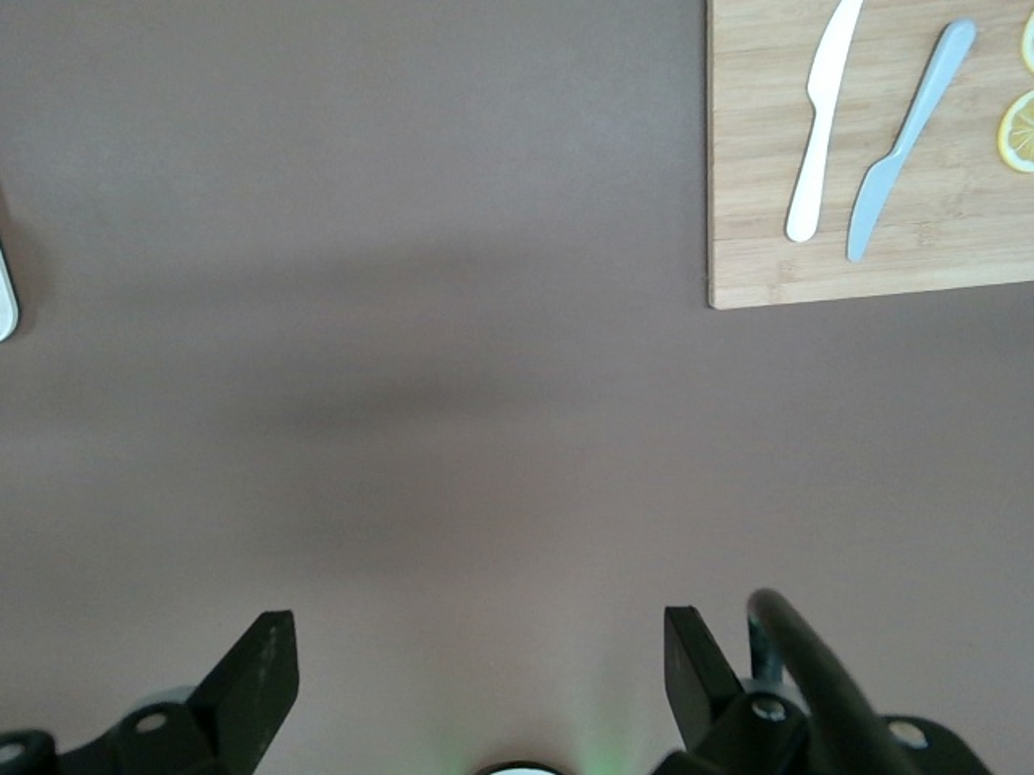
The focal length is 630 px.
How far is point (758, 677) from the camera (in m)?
0.12
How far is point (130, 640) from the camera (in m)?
0.61
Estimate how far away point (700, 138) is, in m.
0.47
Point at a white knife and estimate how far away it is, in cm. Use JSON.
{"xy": [831, 57], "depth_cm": 44.3}
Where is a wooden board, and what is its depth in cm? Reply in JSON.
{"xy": [957, 222], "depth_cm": 48.3}
